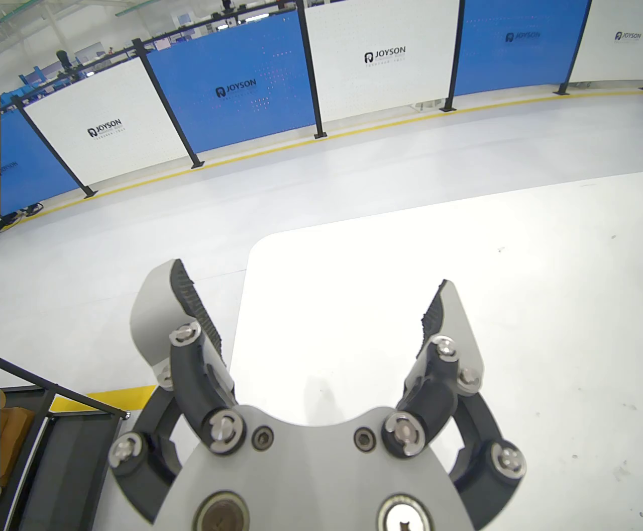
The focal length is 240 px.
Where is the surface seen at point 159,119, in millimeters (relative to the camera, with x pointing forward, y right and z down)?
(2395, -1587, -1576)

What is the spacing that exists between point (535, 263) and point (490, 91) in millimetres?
3626

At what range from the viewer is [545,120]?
210.8 cm

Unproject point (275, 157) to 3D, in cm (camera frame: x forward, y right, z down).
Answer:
(256.3, -39.8, -121.9)

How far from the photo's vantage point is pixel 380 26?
2.116 m

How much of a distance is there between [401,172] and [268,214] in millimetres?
1110

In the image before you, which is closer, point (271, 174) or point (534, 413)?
point (534, 413)

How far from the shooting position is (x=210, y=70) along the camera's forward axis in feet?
7.300

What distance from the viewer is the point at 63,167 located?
2.422 metres

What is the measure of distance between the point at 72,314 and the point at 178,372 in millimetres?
2083

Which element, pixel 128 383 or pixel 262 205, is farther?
pixel 262 205

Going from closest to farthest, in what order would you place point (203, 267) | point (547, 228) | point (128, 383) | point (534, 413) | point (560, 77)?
point (534, 413)
point (547, 228)
point (128, 383)
point (203, 267)
point (560, 77)

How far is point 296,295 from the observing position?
34.9 cm

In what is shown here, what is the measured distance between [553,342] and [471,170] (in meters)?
1.948

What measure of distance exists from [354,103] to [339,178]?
124.6 centimetres

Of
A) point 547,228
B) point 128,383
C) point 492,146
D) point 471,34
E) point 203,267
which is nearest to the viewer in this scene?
point 547,228

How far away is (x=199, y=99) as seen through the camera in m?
2.367

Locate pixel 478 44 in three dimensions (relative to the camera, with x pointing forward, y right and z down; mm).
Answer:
(2242, 1702, -2325)

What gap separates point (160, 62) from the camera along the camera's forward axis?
210.3 cm

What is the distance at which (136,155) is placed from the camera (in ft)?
8.381

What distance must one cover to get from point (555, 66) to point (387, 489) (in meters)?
4.299

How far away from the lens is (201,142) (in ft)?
8.681
